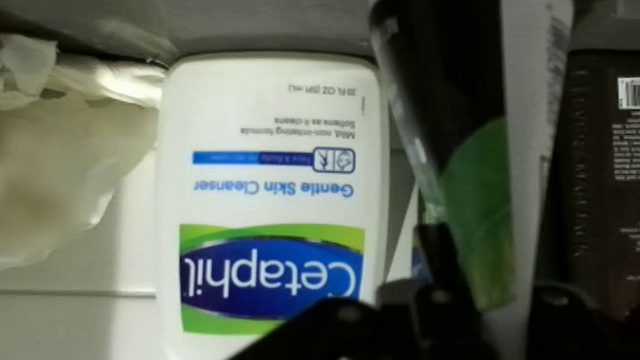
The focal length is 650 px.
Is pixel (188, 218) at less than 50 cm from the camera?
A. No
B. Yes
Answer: B
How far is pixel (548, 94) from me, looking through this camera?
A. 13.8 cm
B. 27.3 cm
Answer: A
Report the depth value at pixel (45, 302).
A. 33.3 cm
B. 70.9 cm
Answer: A
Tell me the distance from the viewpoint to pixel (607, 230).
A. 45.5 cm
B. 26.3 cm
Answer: B
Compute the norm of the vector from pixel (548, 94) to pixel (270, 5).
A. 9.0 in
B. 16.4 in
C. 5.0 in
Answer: C
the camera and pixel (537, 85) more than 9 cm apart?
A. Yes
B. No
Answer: A
